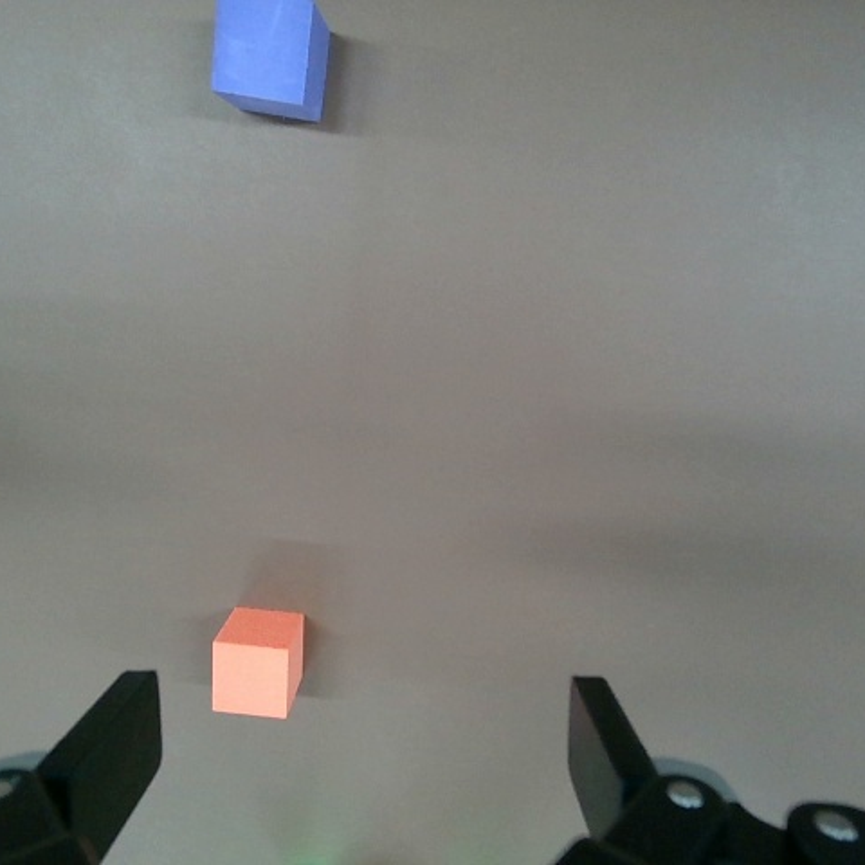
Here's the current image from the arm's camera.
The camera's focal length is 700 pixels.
1. sideways + vertical offset from gripper axis to the purple block @ (273,56)
A rough figure will do. Don't use digits.
Eight centimetres left; twenty-six centimetres up
2. Check whether the orange block @ (256,658) sits less than 30 centimetres away from the jaw tips.
Nope
3. What is the depth value of the purple block @ (273,56)? A rough figure will do. Don't use digits.
Forty-three centimetres
